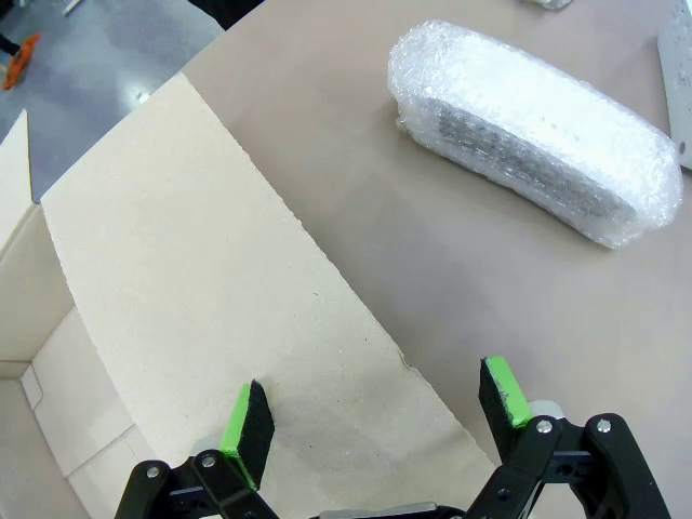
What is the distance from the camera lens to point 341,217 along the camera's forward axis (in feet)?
0.851

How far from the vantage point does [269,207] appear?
14.8 centimetres

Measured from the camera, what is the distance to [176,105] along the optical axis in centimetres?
16.6

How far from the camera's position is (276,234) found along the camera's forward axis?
14.7 cm

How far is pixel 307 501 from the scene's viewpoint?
134 mm

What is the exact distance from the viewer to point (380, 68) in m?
0.268

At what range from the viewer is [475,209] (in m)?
0.241

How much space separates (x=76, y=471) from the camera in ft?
0.924

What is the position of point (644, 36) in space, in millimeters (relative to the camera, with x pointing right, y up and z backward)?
(261, 198, -224)

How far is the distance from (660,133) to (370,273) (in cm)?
19.6

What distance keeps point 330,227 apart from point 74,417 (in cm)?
30.1

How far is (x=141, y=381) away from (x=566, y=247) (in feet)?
0.835

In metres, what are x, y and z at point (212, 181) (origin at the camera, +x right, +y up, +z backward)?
(-0.056, 0.035, -0.156)

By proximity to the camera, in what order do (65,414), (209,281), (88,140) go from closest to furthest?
1. (209,281)
2. (65,414)
3. (88,140)

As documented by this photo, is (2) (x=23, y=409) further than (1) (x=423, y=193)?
Yes

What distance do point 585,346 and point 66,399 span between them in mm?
435

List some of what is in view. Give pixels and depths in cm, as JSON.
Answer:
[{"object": "wrapped clock", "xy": [535, 130], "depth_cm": 16.5}]

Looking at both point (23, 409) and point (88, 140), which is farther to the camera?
point (88, 140)
